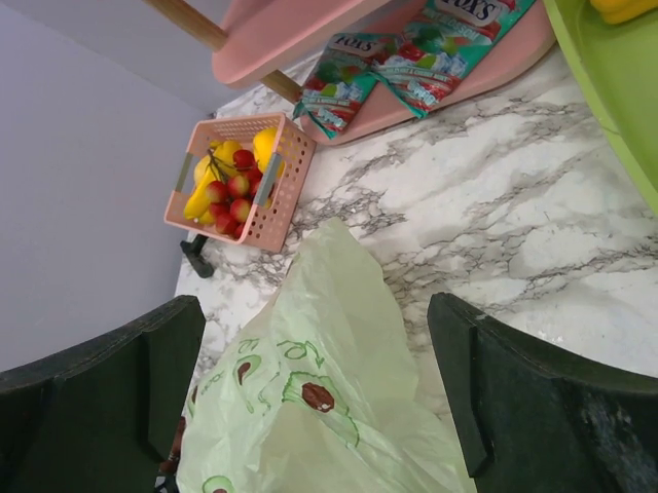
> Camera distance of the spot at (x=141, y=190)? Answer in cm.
About 86.6 cm.
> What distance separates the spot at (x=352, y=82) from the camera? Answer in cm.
About 54.9 cm.
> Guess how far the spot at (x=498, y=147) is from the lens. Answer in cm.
It's roughly 44.3 cm from the lens.
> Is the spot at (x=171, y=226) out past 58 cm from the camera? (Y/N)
Y
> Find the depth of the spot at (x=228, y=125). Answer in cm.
That's 73.6 cm.
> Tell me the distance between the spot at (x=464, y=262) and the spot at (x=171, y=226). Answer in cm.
approx 69.7 cm
